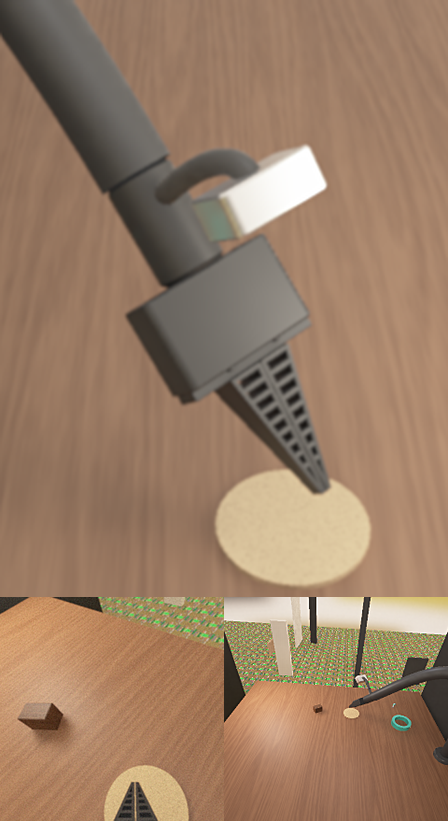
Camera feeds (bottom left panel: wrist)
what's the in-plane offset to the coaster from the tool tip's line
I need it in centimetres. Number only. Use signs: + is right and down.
2.4, 2.3
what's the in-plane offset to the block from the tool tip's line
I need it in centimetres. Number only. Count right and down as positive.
-13.2, -5.3
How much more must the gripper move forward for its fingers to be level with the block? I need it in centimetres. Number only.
8.4
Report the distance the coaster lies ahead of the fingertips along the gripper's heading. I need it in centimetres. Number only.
2.5
